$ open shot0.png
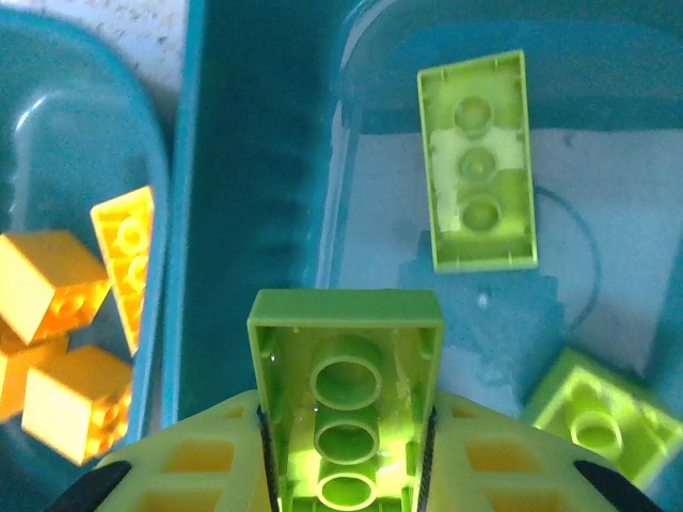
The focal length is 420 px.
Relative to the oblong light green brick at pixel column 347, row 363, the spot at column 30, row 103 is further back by 12.4cm.
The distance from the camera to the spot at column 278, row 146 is 13.9cm.
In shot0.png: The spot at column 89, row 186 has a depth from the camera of 20.3cm.
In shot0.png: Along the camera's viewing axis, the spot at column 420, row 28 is 14.3cm out.
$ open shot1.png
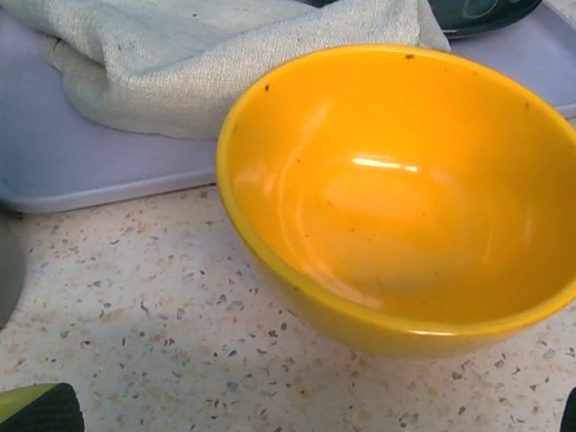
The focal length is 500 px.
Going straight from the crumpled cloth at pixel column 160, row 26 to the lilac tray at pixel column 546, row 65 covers 20.1cm.
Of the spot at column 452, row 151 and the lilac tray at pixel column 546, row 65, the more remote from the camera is the lilac tray at pixel column 546, row 65.
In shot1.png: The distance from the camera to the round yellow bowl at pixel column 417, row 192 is 19.0cm.
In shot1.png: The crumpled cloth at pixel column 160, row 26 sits 22.7cm from the camera.
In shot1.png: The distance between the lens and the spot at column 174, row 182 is 19.7cm.
